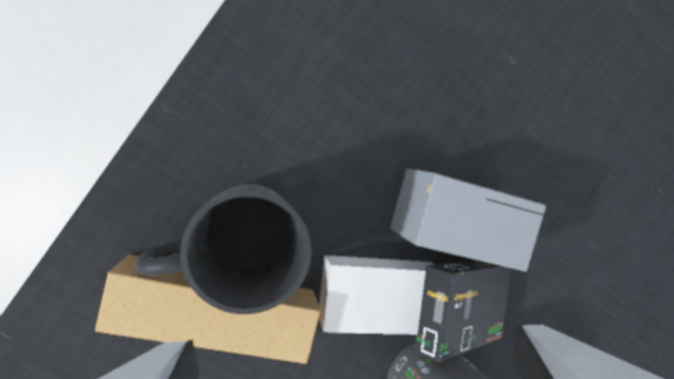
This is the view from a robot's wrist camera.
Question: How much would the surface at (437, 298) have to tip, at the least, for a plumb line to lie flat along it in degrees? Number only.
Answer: 32

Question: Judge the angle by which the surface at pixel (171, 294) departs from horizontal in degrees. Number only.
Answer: 0

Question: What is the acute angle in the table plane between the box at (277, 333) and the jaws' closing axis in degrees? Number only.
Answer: 17

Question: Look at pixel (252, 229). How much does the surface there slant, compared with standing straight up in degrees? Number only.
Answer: 90

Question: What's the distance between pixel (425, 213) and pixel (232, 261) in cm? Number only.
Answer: 14

